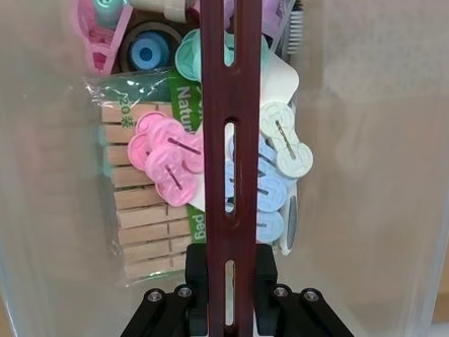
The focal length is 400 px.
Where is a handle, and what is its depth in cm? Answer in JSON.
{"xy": [231, 92], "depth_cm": 14.0}
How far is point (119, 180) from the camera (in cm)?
27.4
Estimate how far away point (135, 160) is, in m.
0.258
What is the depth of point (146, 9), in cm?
25.6
